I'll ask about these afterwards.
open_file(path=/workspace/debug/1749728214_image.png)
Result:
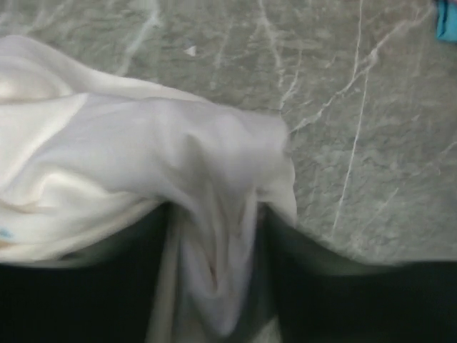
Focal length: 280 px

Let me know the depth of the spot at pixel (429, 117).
Its depth is about 14.8 inches.
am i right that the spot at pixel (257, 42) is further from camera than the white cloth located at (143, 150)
Yes.
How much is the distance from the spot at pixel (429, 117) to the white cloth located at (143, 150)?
Just about 15.3 inches.
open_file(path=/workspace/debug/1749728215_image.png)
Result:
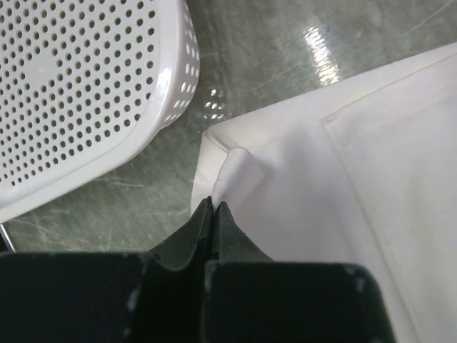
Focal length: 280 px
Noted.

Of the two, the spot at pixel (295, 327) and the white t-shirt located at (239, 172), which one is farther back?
The white t-shirt located at (239, 172) is deeper.
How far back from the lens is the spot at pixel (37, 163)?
11.0 inches, roughly.
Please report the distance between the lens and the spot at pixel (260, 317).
1.2 inches.
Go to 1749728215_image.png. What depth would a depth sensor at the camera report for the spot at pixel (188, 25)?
That's 6.9 inches.
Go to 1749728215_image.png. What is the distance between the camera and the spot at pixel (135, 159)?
9.8 inches or so.
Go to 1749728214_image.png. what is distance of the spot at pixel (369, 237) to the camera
Somewhere near 13.0 inches.
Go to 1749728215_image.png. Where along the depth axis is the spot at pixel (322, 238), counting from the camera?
8.3 inches.
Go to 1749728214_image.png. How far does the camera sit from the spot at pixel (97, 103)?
That's 7.9 inches.
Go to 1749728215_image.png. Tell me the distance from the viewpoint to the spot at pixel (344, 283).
Somewhere near 1.3 inches.
